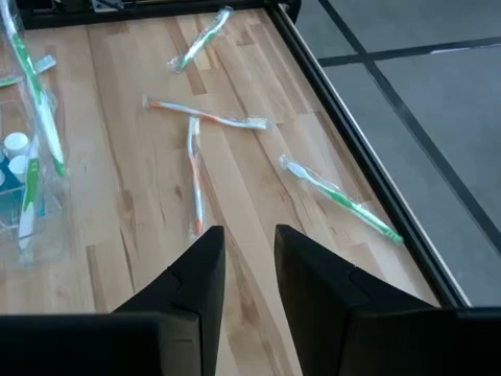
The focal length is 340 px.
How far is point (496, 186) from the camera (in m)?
1.636
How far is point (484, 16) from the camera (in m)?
2.358
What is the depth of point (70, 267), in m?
0.394
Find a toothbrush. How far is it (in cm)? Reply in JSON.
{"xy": [331, 191], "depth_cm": 47.5}
